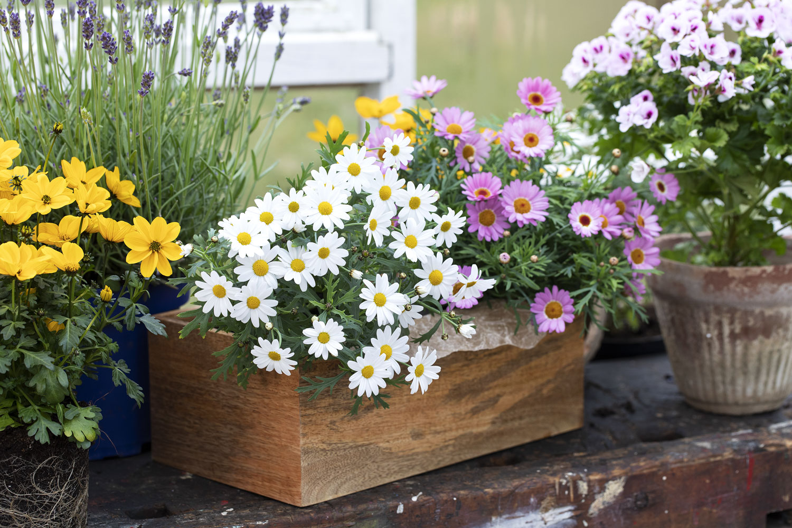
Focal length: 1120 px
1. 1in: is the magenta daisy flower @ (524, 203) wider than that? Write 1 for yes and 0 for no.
1
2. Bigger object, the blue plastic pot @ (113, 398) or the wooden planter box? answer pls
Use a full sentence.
When the blue plastic pot @ (113, 398) is compared to the wooden planter box, the one with the greater longest dimension is the wooden planter box.
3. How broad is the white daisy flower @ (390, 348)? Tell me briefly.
The estimated width of the white daisy flower @ (390, 348) is 1.3in.
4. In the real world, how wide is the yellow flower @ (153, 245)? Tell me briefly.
The breadth of the yellow flower @ (153, 245) is about 1.7in.
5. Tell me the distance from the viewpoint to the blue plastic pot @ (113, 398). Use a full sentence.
The range from the camera to the blue plastic pot @ (113, 398) is 36.8in.
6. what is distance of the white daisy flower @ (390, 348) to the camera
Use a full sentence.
From the viewpoint of this photo, the white daisy flower @ (390, 348) is 31.7in away.
